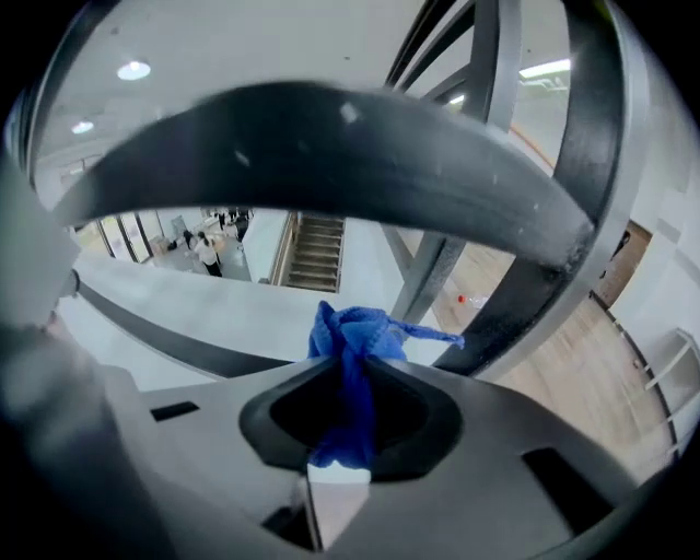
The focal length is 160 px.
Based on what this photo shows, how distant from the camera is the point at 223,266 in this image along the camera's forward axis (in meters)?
4.721

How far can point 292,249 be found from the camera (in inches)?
160.96

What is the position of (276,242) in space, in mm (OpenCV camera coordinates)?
(-1548, -664, 3163)

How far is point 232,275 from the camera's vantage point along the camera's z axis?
4518 millimetres

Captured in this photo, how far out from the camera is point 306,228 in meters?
4.345

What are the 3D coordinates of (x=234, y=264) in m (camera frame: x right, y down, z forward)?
(-4.015, -0.361, 4.942)

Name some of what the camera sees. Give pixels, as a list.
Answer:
- handrail (329, 153)
- cloth (350, 351)

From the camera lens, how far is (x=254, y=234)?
2.310 metres

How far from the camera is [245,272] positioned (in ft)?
15.509

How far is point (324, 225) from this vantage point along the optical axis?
442.6 centimetres

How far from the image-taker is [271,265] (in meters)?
3.085
